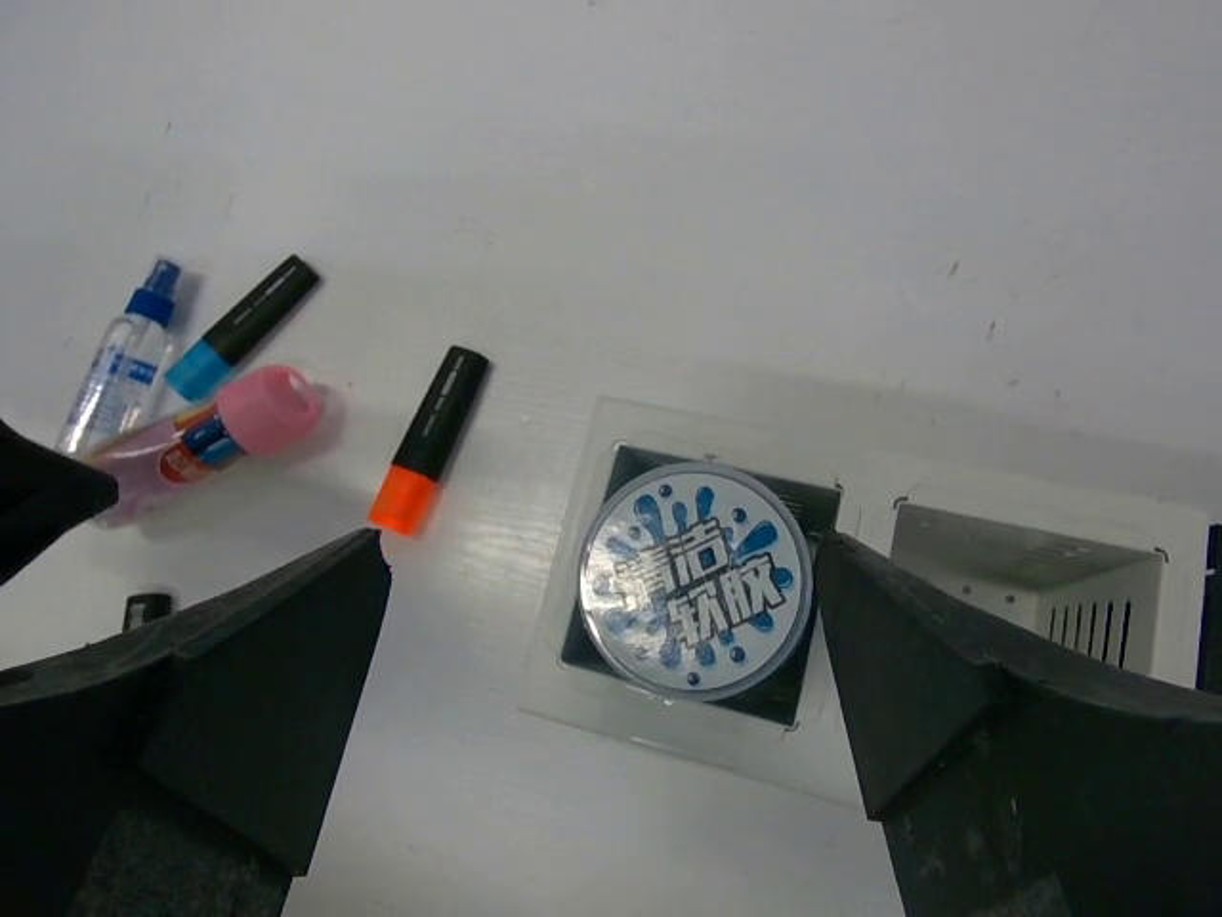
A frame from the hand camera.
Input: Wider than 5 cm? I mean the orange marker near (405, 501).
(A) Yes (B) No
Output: B
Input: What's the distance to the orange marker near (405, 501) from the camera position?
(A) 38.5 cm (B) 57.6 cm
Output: A
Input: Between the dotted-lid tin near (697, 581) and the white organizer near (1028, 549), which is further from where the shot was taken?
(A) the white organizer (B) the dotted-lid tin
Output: A
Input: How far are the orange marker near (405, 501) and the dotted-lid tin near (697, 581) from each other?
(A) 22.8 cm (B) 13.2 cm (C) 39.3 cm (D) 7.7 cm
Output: A
